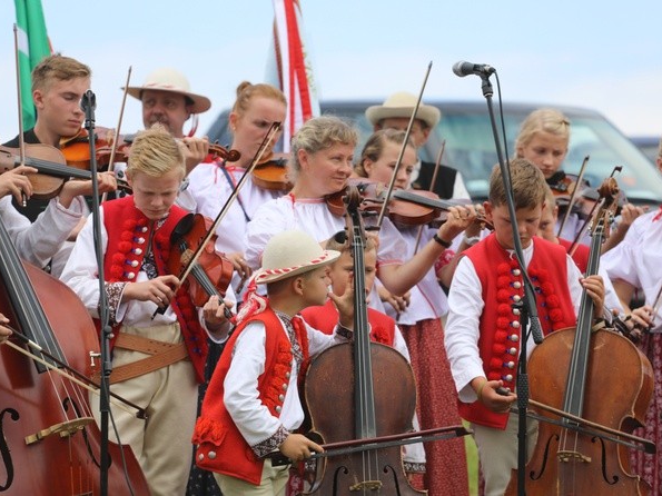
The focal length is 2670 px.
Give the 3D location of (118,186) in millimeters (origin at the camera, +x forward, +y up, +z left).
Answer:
(11191, 258, 889)

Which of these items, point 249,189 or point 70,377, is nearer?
point 70,377

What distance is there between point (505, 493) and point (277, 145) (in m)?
5.09

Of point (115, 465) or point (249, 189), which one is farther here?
point (249, 189)

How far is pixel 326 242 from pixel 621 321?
140cm

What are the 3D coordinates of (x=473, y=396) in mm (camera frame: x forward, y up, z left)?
(10334, -574, -551)

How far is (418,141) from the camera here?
13.8 m

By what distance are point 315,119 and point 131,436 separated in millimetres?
2063

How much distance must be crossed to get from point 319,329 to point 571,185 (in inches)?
130

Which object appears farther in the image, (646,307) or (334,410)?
(646,307)

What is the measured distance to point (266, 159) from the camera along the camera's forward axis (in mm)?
12267

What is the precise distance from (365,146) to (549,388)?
3.08m

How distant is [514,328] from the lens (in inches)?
412

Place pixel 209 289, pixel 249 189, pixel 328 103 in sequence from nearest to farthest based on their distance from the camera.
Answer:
1. pixel 209 289
2. pixel 249 189
3. pixel 328 103

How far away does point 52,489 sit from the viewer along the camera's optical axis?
8.26m

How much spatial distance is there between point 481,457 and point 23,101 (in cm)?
380

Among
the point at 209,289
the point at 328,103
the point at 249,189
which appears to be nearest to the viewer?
the point at 209,289

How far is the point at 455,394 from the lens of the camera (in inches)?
477

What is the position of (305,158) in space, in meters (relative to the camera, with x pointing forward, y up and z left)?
(11.27, 0.38, 0.11)

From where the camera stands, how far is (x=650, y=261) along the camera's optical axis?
40.1ft

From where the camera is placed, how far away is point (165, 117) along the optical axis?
13660mm

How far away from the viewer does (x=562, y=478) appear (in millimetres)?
9622

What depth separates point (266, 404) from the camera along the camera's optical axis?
886 centimetres
